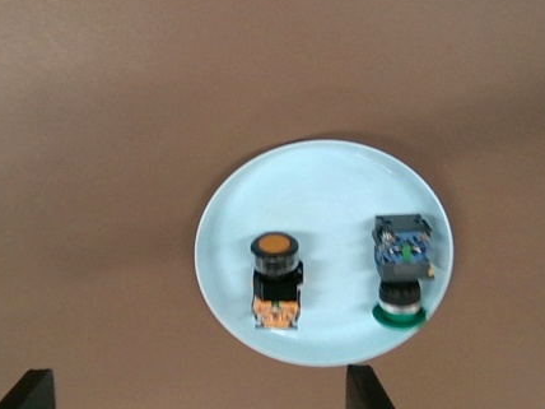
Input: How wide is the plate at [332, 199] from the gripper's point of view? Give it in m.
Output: 0.183 meters
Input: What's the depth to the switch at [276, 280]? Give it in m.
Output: The camera is 0.350 meters from the switch at [276, 280].
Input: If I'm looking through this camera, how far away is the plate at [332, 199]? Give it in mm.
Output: Somewhere near 353 millimeters.
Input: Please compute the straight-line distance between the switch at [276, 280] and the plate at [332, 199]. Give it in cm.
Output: ~7.0 centimeters
